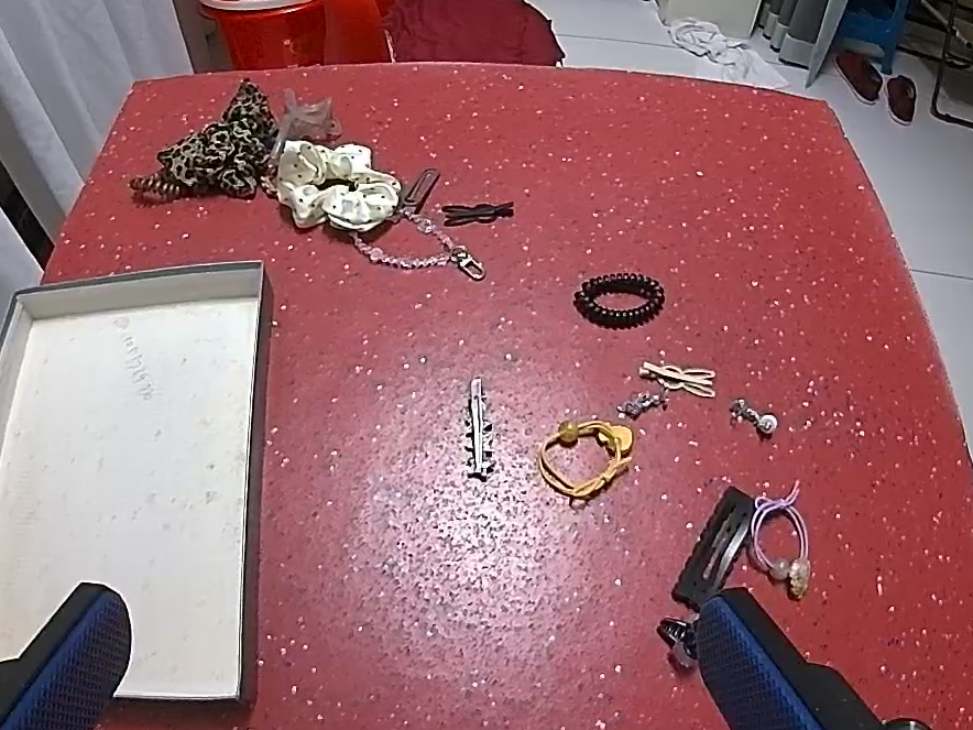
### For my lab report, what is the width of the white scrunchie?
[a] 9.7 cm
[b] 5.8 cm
a

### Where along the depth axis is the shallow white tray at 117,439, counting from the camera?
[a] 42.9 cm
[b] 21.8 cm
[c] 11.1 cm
a

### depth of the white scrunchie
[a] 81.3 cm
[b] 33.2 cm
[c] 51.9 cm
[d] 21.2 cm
c

